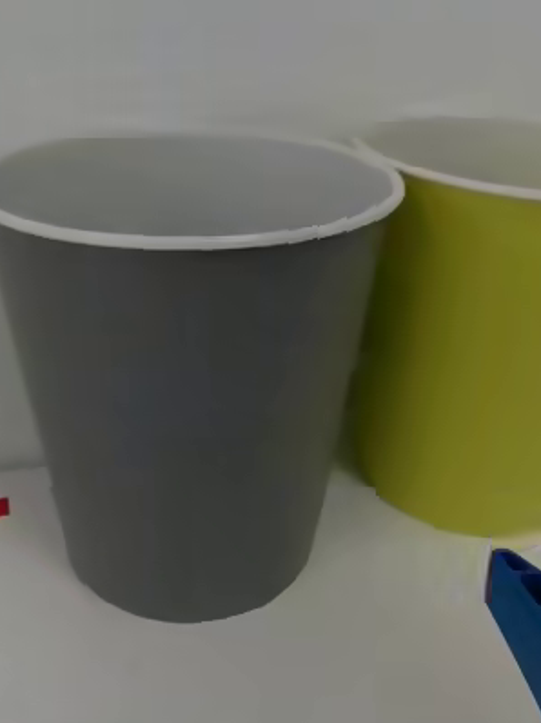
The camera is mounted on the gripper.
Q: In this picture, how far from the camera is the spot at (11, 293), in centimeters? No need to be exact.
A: approximately 31 centimeters
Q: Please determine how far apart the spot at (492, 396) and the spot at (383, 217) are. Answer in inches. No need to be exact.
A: approximately 6 inches
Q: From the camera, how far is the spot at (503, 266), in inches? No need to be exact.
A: approximately 14 inches
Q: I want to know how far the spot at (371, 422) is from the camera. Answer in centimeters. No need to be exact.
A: approximately 49 centimeters
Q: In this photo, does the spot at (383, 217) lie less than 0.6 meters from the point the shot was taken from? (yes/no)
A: yes
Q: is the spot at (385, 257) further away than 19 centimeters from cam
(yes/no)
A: yes
